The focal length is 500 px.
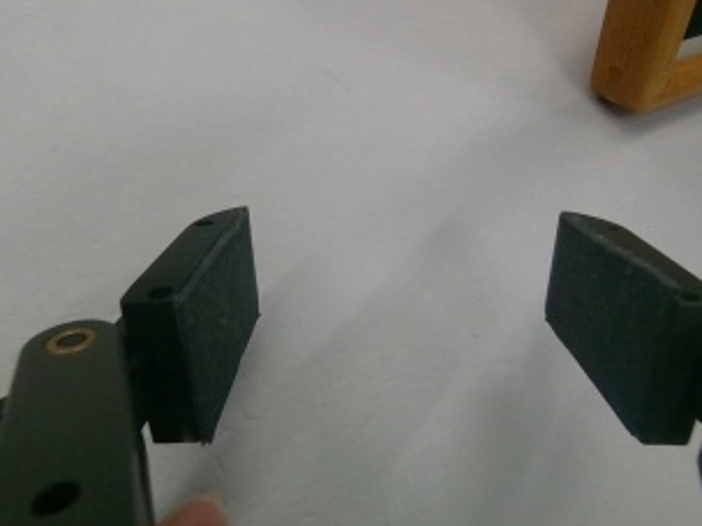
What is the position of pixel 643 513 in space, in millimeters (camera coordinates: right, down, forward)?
(64, 55, 107)

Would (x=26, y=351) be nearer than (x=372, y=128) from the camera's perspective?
Yes

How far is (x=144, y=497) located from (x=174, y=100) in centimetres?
12.3

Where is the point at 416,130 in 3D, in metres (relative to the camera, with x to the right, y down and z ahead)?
(0.020, -0.041, 0.152)

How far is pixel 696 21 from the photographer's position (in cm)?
14.6

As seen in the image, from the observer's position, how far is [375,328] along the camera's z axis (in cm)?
12.1

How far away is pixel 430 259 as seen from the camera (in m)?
0.131

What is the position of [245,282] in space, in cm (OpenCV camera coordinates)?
(-2.0, 0.4, 9.7)

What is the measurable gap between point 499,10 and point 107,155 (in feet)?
0.483

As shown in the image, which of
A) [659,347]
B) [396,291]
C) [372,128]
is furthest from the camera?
[372,128]

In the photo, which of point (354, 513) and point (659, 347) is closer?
point (659, 347)

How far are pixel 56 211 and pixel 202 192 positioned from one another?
0.114 ft

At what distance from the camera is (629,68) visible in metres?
0.152

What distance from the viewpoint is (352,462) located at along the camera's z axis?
0.106 metres

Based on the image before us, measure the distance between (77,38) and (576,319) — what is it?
0.159 m

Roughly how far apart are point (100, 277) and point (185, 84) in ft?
0.214

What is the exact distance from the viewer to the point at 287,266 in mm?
126

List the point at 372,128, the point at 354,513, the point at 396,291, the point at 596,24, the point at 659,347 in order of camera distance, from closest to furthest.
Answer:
1. the point at 659,347
2. the point at 354,513
3. the point at 396,291
4. the point at 372,128
5. the point at 596,24

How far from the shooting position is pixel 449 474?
0.350 feet

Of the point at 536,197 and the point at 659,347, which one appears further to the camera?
the point at 536,197

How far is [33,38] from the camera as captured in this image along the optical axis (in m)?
0.151

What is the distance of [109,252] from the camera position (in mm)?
122

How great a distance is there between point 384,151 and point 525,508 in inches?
3.89
